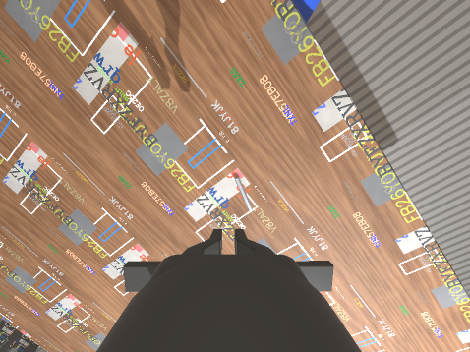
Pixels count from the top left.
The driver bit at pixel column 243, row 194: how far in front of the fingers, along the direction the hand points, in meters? 0.089 m
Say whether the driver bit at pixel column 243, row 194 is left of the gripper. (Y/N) N
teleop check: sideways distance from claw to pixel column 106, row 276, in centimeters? 20.3 cm left
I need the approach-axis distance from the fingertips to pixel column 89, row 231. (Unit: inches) 5.4 in
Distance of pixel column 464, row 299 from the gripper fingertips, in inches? 13.8 in
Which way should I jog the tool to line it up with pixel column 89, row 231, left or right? left
